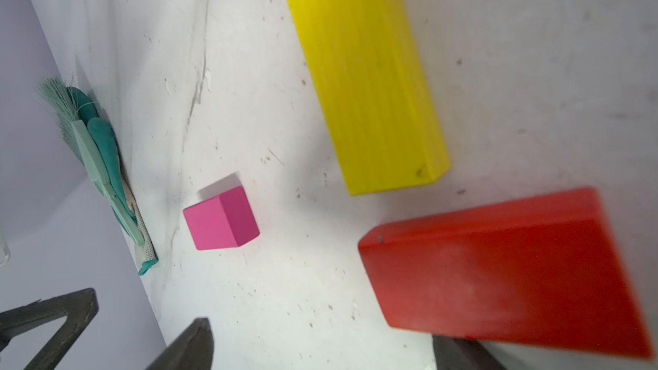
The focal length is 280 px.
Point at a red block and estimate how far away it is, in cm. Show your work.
Location: (504, 268)
Edge pixels: (384, 316), (623, 272)
Size in pixels = √((623 - 384)² + (316 - 272)²) = 243 px
Physical size ≈ 6.1 cm
Depth = focal length × physical size / size in pixels = 280 × 6.1 / 243 = 7.0 cm
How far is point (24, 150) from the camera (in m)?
0.417
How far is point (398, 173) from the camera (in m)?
0.076
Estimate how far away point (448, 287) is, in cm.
7.5
